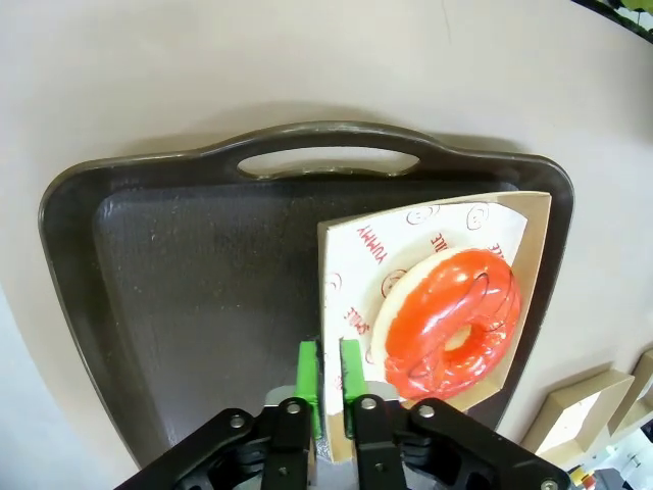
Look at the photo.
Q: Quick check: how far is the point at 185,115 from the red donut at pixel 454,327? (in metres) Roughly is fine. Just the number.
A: 0.16
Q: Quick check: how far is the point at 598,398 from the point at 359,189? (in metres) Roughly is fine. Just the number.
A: 0.41
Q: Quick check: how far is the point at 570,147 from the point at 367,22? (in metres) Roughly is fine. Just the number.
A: 0.15
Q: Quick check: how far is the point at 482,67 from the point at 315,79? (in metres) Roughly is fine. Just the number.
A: 0.09
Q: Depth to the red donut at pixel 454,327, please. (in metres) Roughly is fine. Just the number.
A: 0.17
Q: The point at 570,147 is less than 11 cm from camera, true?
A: no
